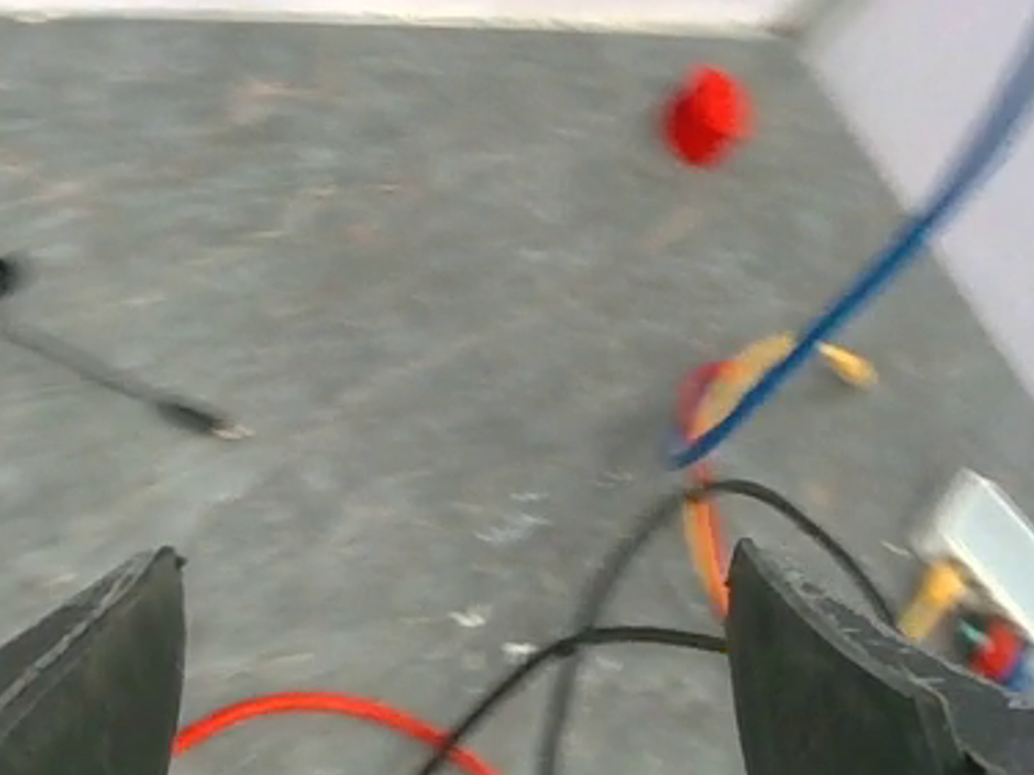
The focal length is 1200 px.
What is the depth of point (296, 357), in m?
0.522
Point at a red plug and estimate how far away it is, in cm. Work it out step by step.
Location: (710, 111)
Edge pixels: (672, 151), (737, 87)
Size in the image = √((737 − 672)² + (151 − 87)²) = 91 px
Actual size ≈ 5.6 cm
Distance from the camera = focal length × actual size ÷ size in the image = 1200 × 5.6 ÷ 91 = 73.8 cm
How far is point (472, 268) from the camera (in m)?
0.606
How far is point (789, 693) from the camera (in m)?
0.121
